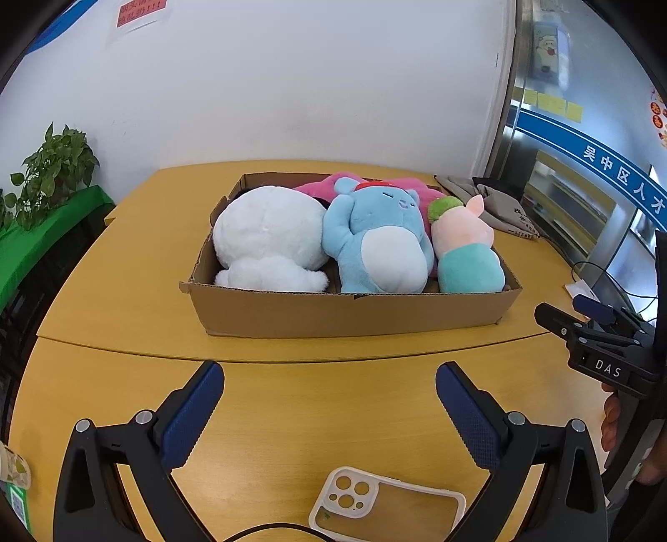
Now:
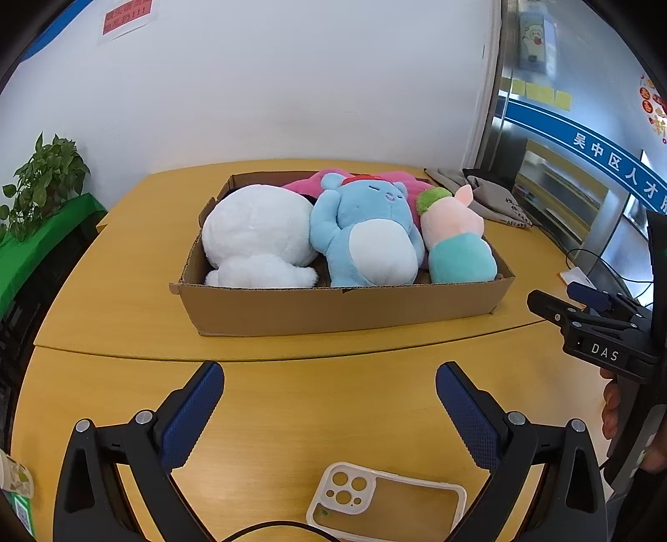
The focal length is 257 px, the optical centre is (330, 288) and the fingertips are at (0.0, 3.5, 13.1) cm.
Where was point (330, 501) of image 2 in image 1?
[332, 505]
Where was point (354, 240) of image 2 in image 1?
[366, 246]
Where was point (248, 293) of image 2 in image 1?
[258, 295]
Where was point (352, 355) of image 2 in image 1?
[359, 360]
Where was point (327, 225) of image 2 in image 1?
[340, 230]
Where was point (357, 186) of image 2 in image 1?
[371, 192]
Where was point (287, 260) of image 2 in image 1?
[298, 263]
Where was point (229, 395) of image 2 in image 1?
[234, 397]
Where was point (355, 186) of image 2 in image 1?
[369, 192]
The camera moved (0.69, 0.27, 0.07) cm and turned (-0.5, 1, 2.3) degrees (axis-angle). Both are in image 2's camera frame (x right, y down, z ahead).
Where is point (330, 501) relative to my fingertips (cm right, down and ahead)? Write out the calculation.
Same point in image 1: (332, 505)
Lens distortion: too large to triangulate
Estimated depth: about 17.4 cm
Right of the camera: about 0.0 cm
Down from the camera: about 19.6 cm
Offset = (right, down, depth) - fingertips = (0.0, 19.6, 17.4) - (0.0, 3.5, 13.1) = (0.0, 16.1, 4.3) cm
Is that point where the fingertips would close? no
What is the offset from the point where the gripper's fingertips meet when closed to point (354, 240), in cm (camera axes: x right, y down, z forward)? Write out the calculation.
Same point in image 1: (366, 246)
Lens distortion: small
Without the rotation = (366, 246) rotated by (0.5, -1, -2.3) degrees = (360, 242)
Parallax in x = 360 - 354 = 6 px, too small to triangulate
Estimated depth: about 29.3 cm
Right of the camera = (x - centre x) * depth / focal length = (354 - 330) * 29.3 / 257 = 2.7 cm
Down from the camera = (y - centre y) * depth / focal length = (240 - 288) * 29.3 / 257 = -5.5 cm
Offset = (right, down, depth) - fingertips = (2.7, -5.5, 29.3) - (0.0, 3.5, 13.1) = (2.7, -9.0, 16.2) cm
Is that point where the fingertips would close? no
